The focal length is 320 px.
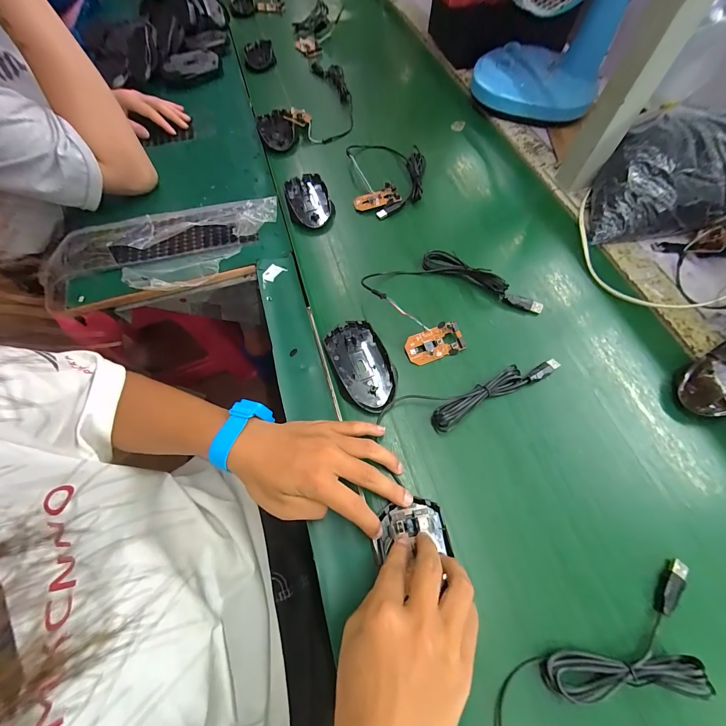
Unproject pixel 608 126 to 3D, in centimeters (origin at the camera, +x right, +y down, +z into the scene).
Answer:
(30.9, -29.7, 40.2)

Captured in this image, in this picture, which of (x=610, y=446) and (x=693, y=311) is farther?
(x=693, y=311)

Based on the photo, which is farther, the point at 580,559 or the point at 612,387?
the point at 612,387

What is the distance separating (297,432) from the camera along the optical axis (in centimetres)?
29.8

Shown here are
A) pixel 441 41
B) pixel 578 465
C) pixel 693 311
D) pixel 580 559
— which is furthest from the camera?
pixel 441 41

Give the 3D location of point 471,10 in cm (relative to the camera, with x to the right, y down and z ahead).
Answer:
(20.7, -67.6, 61.2)

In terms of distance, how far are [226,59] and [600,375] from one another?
36.20 inches

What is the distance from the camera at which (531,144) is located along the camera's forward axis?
1.776 feet

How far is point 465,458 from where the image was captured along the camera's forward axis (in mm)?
345

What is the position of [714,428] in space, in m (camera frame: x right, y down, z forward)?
(0.365, 0.068, 0.332)

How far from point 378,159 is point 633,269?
1.352ft

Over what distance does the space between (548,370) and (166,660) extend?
478 mm

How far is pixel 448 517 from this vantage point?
0.333 metres

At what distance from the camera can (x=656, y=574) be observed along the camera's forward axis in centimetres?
27.6

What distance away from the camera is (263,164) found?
0.514m

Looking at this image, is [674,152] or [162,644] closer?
[162,644]

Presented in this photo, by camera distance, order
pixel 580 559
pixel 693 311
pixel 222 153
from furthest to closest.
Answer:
pixel 222 153, pixel 693 311, pixel 580 559

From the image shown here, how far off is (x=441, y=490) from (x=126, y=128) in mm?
643

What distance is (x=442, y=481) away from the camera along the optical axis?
1.131 feet

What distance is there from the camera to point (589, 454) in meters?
0.325

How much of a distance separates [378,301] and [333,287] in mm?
68

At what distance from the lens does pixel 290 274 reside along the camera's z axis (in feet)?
1.409

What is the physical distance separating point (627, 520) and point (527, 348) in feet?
0.621
